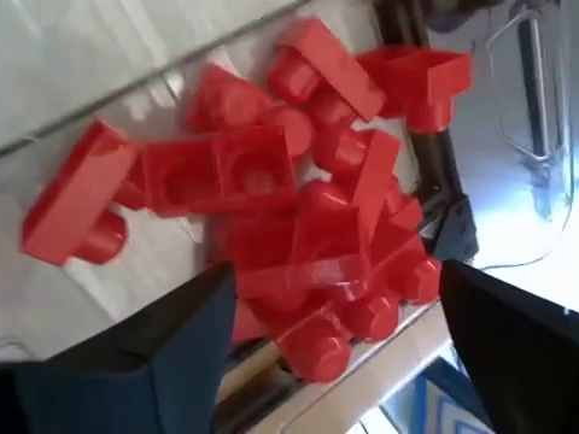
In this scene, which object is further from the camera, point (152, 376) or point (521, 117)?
point (521, 117)

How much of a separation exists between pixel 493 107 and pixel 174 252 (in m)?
0.251

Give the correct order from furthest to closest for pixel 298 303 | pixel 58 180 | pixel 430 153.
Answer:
pixel 430 153 > pixel 298 303 > pixel 58 180

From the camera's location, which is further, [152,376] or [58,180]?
[58,180]

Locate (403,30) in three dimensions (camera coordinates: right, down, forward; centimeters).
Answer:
(7.2, -11.7, 24.2)

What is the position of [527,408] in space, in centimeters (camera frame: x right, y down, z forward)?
(4.4, 3.6, 7.1)

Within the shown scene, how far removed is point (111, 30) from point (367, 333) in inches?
7.74

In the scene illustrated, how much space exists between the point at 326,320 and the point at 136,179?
114 mm

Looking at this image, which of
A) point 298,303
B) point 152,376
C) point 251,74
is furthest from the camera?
point 251,74

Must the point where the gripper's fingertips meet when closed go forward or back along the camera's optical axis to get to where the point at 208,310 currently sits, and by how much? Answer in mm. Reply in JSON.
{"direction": "back", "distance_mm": 28}

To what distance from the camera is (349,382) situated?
32.7 cm

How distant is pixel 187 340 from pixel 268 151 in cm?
12.2

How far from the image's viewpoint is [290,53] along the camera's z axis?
0.203 m

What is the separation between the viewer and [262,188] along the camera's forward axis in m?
0.186

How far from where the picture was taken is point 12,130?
0.183 meters

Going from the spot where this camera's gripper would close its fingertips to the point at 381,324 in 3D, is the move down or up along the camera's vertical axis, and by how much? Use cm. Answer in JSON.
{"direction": "down", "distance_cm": 3.9}

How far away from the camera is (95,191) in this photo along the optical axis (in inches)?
6.61

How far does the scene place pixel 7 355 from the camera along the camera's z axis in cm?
21.0

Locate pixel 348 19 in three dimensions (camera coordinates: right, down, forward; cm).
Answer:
(3.6, -12.1, 23.7)

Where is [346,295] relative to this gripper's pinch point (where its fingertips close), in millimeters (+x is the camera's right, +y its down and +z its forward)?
(15, 21, 84)

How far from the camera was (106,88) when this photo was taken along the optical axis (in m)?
0.194

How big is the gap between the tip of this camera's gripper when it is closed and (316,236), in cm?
8.5

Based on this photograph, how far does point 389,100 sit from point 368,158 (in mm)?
43

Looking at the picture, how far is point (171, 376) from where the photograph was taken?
6.5cm

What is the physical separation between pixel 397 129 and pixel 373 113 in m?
0.058

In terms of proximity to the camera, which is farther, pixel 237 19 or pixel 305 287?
pixel 237 19

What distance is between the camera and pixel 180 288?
85mm
